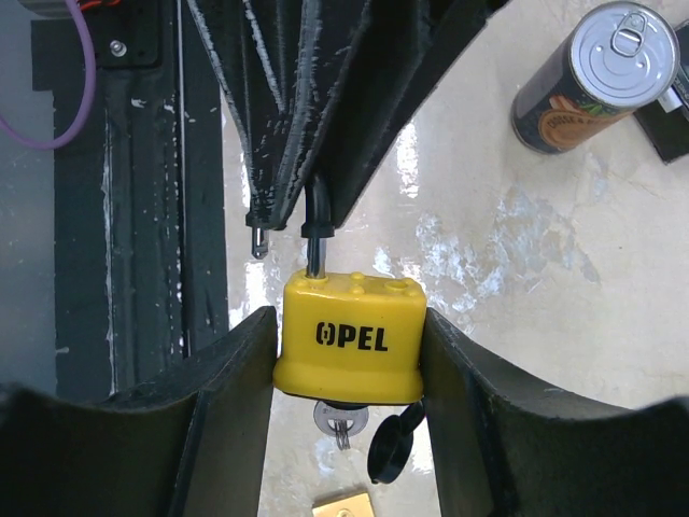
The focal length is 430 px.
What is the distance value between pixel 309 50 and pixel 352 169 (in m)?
0.037

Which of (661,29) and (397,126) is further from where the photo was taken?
(661,29)

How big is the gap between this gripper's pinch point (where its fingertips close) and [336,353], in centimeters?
2.4

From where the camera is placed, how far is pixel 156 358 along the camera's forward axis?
37.2cm

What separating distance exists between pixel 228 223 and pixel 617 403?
0.386 meters

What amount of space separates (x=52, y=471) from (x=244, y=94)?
0.350 feet

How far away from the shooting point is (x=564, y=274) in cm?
38.2

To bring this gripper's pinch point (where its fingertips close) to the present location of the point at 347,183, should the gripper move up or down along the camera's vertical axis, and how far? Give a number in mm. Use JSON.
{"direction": "up", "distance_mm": 42}

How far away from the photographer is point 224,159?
38.6 centimetres

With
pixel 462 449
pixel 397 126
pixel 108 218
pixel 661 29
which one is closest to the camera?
pixel 462 449

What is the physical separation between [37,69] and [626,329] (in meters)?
0.583

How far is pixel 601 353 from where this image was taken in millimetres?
379

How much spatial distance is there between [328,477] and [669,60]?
16.20 inches

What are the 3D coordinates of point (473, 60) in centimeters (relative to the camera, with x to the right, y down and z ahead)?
(11.2, -19.0, 39.1)

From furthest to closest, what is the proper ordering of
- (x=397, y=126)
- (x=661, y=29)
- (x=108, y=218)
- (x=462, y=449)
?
1. (x=108, y=218)
2. (x=661, y=29)
3. (x=397, y=126)
4. (x=462, y=449)

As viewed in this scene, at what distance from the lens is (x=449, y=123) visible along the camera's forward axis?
0.388 m

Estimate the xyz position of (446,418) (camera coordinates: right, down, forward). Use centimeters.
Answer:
(2.3, 3.9, 10.6)

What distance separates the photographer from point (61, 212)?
1.225 ft

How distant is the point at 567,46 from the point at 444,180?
0.454 feet

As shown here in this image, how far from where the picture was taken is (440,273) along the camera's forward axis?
382 millimetres

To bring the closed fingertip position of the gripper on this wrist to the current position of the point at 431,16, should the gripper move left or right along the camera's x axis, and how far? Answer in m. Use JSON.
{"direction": "right", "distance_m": 0.020}

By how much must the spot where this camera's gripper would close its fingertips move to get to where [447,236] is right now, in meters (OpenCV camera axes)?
(0.087, -0.044, 0.234)

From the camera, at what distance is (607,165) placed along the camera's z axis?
15.27 inches

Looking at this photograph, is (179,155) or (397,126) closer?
(397,126)

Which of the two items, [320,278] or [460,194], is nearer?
[320,278]

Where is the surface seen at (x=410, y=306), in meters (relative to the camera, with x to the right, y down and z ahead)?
(0.017, 0.012, 0.126)

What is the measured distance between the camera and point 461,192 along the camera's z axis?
0.385 metres
